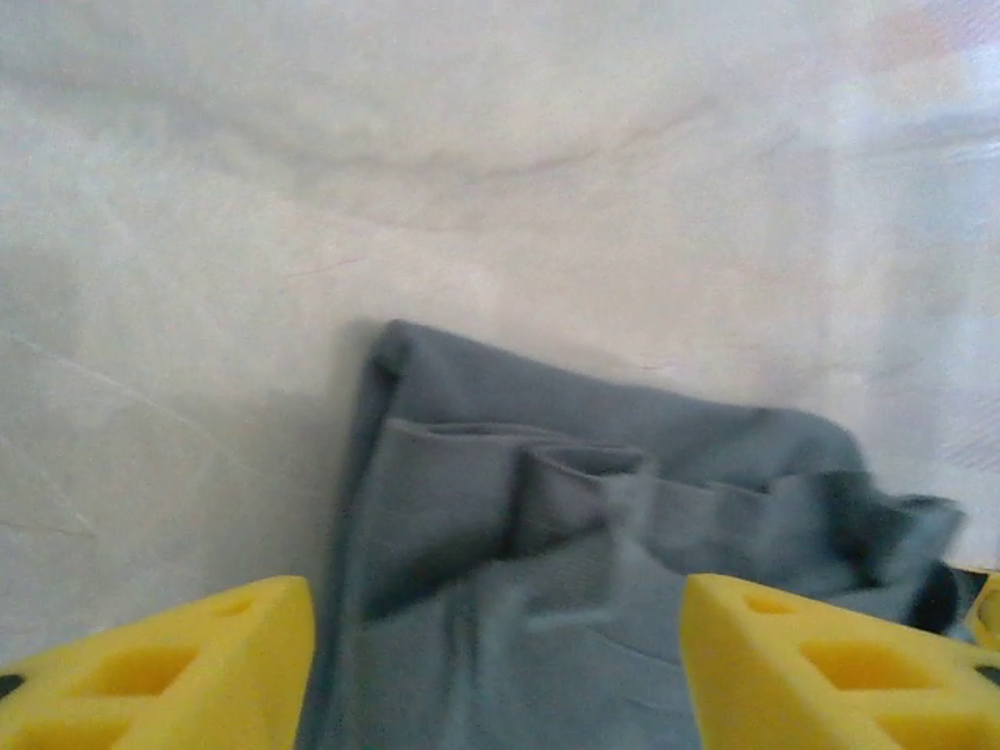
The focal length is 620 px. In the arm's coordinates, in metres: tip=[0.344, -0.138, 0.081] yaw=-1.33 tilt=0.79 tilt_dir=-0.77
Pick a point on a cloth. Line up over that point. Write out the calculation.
Cloth: at (533, 508)
Where the gripper would land: (345, 533)
Error right in the picture ≈ 0.034 m
Error up in the picture ≈ 0.004 m
Picture right, in the arm's axes = (cos(yaw), sin(yaw)) = (cos(-1.33), sin(-1.33)) = (0.238, -0.971)
Picture up, in the arm's axes = (-sin(yaw), cos(yaw)) = (0.971, 0.238)
Move = error right × picture right + error up × picture up = 0.034 × (0.238, -0.971) + 0.004 × (0.971, 0.238) = (0.012, -0.032) m
Target = tip + move = (0.344, -0.138) + (0.012, -0.032) = (0.356, -0.170) m
Length of the move = √(0.012² + (-0.032)²) = 0.034 m
Already lined up (within 0.02 m)? 0.034 ≥ 0.02, so no
